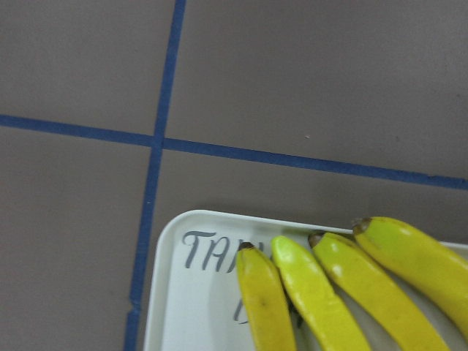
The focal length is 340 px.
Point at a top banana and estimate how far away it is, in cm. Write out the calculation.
Position in the image: (414, 256)
Edges: (410, 283), (443, 245)
Apparent span = √((443 - 410)² + (283 - 245)²) = 50 px
True span ≈ 3.6 cm
Depth = focal length · true span / apparent span = 340 · 3.6 / 50 = 24.5 cm
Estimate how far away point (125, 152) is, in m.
0.292
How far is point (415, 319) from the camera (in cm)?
23.9
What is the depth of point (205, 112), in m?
0.298
